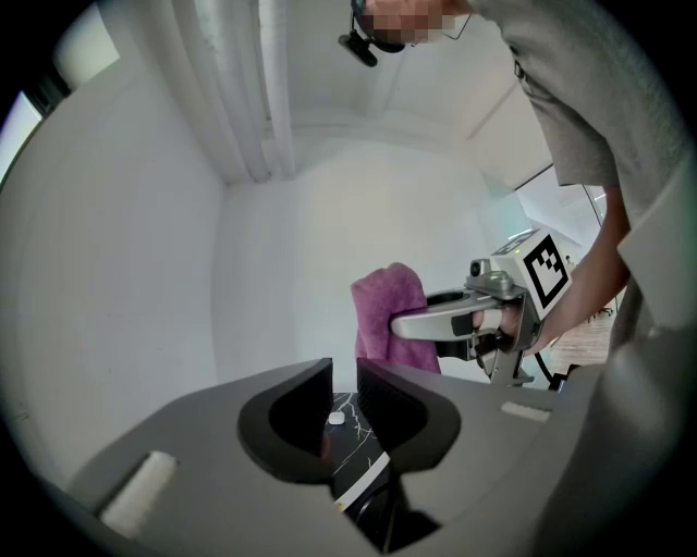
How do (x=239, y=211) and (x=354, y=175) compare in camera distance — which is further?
(x=354, y=175)

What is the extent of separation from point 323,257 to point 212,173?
98.3 centimetres

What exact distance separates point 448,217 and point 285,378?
1565 millimetres

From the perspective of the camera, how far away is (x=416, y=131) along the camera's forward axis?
1405mm

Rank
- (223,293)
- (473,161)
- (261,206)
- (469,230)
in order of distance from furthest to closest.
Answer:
(473,161) > (469,230) > (261,206) > (223,293)

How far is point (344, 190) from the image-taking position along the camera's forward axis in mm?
1139

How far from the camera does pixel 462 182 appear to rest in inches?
53.47

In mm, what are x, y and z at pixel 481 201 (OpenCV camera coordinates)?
(1404, -801, 1347)

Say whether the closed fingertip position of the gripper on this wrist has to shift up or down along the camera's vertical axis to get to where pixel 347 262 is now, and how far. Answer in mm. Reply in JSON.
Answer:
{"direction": "up", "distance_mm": 151}

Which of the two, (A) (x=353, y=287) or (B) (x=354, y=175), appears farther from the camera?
(B) (x=354, y=175)

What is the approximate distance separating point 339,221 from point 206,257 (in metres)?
0.898

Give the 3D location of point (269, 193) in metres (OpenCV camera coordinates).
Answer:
(-0.573, -0.624, 1.059)

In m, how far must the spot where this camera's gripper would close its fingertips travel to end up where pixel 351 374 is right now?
0.957

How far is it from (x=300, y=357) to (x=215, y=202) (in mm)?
1184

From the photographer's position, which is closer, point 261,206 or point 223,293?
point 223,293

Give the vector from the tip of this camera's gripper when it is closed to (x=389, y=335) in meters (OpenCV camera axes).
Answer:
(0.033, 0.004, 0.045)

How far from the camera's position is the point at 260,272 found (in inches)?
37.46

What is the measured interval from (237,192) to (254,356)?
1.173 m

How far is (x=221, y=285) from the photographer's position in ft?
2.950

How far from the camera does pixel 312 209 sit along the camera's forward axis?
1.075m

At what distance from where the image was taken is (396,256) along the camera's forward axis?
1090mm

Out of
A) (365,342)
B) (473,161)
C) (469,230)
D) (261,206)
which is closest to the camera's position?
(365,342)

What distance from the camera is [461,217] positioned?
1.255 meters

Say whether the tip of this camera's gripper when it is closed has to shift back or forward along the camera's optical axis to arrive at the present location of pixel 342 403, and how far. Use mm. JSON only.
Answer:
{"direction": "forward", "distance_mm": 447}

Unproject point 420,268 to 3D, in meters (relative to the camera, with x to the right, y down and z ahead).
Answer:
(0.515, -0.070, 1.101)

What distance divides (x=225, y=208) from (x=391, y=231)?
1.225 m

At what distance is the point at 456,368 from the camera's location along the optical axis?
102.7 cm
